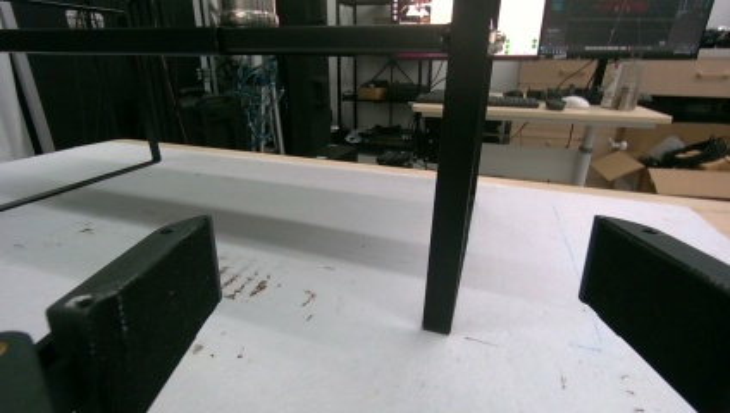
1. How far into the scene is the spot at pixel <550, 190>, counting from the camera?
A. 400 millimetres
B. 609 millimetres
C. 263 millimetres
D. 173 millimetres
A
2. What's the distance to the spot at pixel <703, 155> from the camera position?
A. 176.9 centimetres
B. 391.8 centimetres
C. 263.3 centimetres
A
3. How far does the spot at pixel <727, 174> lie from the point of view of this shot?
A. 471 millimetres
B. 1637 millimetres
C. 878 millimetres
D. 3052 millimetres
B
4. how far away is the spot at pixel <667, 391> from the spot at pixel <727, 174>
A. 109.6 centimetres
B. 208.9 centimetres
B
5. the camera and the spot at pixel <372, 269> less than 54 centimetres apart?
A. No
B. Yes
B
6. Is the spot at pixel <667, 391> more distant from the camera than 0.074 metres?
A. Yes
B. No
A
